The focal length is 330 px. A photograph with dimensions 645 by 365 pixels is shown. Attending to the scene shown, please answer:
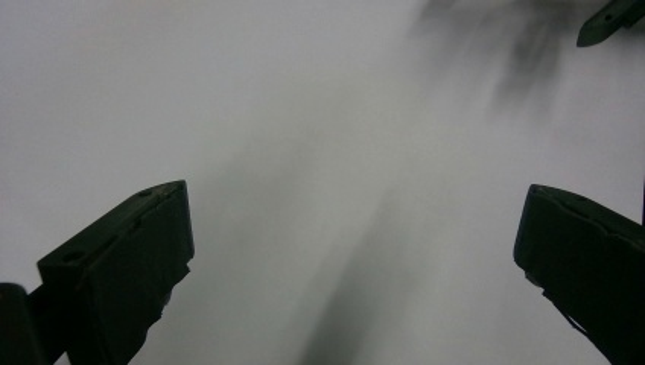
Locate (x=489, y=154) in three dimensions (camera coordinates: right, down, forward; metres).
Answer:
(0.107, -0.018, 0.212)

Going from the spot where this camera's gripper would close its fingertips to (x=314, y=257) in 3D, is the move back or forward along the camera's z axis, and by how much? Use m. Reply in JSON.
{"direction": "forward", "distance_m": 0.056}

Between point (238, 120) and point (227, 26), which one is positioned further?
point (227, 26)

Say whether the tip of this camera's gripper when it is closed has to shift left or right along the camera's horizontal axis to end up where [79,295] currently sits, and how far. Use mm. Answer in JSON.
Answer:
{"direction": "left", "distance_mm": 50}

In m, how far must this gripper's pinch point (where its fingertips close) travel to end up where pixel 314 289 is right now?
0.067

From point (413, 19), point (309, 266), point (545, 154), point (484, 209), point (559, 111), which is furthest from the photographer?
point (413, 19)

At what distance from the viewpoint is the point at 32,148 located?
0.183 m

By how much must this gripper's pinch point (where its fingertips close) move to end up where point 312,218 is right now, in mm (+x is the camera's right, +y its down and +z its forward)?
(-15, 12, 66)

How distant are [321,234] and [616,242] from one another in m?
0.127

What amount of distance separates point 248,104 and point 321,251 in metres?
0.106

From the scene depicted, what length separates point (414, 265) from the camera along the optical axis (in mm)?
173

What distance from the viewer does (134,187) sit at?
0.178 m

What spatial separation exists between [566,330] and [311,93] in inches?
7.71

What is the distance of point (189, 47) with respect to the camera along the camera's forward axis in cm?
23.0

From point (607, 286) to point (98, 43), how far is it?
0.948 feet

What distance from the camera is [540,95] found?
0.799 ft

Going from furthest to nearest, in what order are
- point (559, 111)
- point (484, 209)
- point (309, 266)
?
point (559, 111), point (484, 209), point (309, 266)

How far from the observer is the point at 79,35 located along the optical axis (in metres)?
0.227

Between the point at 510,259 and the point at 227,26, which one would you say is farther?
the point at 227,26

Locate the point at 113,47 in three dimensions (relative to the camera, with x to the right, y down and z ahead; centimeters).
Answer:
(-14.3, -9.2, 22.4)

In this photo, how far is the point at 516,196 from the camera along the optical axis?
0.199 meters

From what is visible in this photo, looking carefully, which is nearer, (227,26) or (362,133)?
(362,133)

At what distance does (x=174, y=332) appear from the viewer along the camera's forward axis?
147 millimetres

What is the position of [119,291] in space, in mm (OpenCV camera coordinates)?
(-39, 21, 62)

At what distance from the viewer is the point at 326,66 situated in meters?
0.234

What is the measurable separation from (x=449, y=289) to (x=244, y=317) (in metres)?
0.103

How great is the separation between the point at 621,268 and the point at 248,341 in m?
0.137
